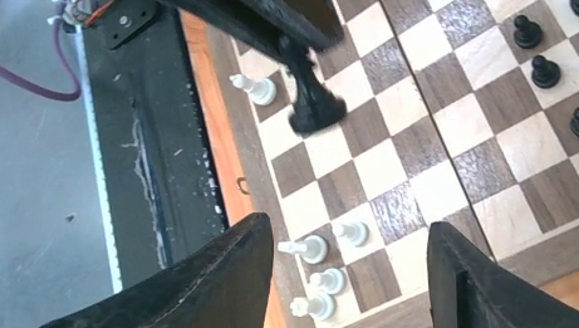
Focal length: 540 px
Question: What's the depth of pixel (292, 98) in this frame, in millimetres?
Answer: Seen from the camera, pixel (292, 98) lies at a depth of 386 mm.

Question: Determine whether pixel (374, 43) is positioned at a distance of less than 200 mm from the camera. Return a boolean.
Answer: False

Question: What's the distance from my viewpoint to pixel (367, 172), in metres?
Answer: The estimated depth of pixel (367, 172) from the camera is 0.338 m.

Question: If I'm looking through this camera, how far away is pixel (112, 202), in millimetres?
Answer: The depth of pixel (112, 202) is 512 mm.

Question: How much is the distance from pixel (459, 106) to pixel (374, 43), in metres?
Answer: Straight-line distance, pixel (459, 106) to pixel (374, 43): 0.077 m.

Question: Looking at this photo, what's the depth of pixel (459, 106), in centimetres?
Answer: Seen from the camera, pixel (459, 106) lies at a depth of 30.9 cm.

